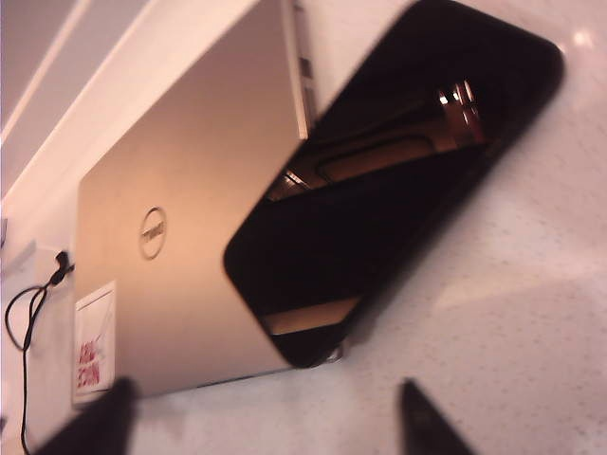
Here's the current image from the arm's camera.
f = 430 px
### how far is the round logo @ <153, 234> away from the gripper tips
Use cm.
25.1 cm.

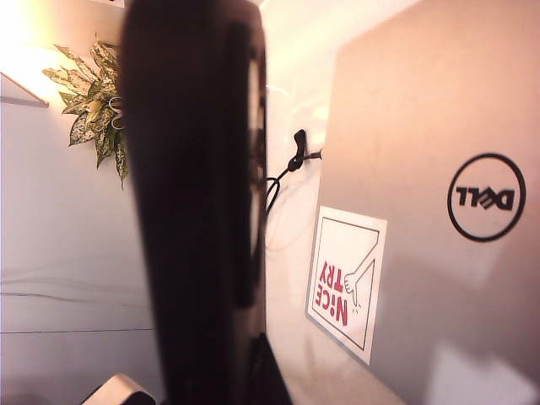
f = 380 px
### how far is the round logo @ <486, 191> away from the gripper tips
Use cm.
13.1 cm.

